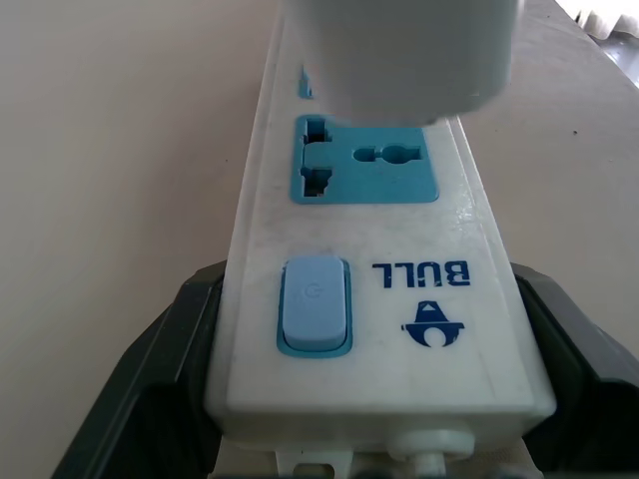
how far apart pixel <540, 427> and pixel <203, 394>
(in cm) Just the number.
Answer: 5.7
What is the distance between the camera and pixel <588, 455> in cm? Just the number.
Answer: 6.2
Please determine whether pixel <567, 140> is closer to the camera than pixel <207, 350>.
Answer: No.
